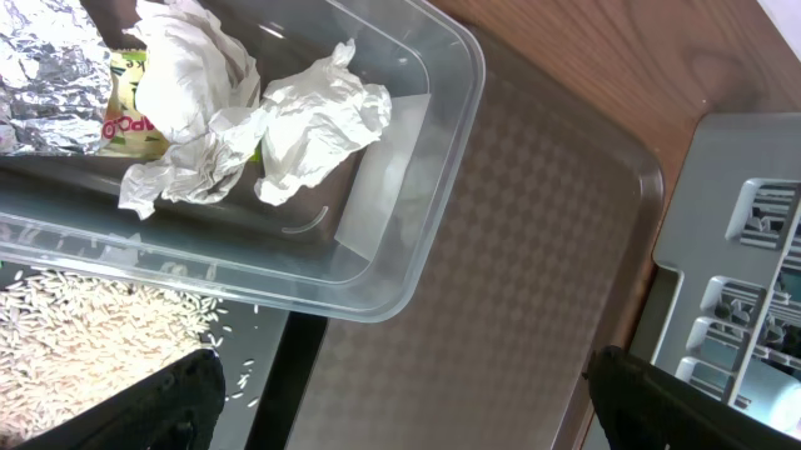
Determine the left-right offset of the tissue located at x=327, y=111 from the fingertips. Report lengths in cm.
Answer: 3.4 centimeters to the left.
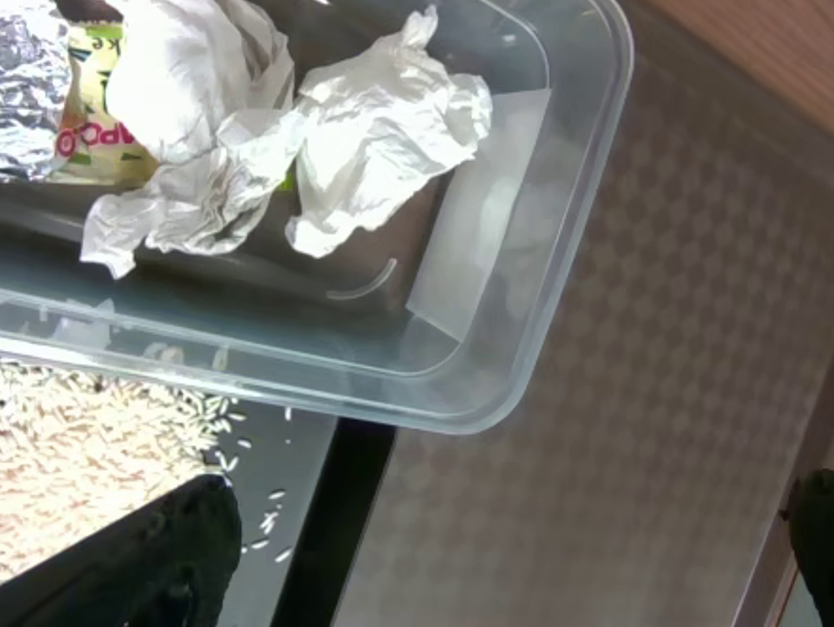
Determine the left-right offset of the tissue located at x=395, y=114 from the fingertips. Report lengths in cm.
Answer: 3.4 centimeters to the left.
